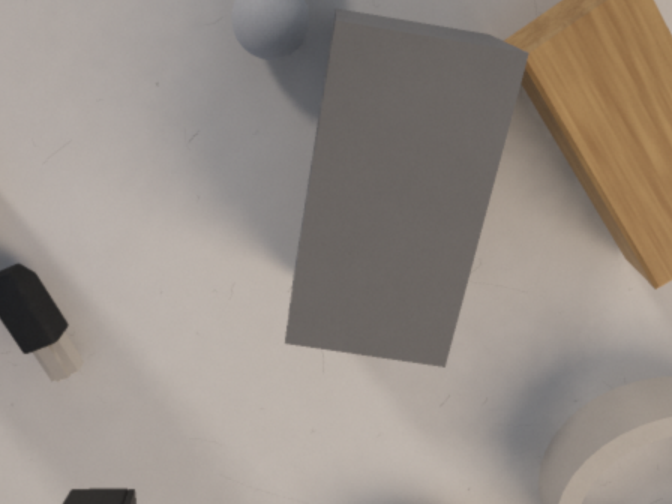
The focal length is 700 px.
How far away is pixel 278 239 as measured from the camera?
0.249 metres

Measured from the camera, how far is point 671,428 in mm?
250

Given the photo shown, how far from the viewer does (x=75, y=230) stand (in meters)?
0.247

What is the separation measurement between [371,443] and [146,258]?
0.116 m

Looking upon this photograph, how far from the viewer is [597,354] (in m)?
0.267

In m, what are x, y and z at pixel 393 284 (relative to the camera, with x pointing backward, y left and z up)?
(-0.201, -0.016, -0.009)

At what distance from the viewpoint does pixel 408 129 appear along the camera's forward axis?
0.184m

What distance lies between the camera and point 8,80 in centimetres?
22.7

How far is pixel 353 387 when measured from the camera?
0.272m

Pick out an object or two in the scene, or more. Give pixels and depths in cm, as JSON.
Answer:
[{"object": "block", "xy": [636, 128], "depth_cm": 20.5}, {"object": "plug", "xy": [33, 320], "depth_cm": 24.4}]

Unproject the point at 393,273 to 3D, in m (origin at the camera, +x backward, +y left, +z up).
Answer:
(-0.200, -0.016, -0.006)

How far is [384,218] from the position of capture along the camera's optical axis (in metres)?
0.194
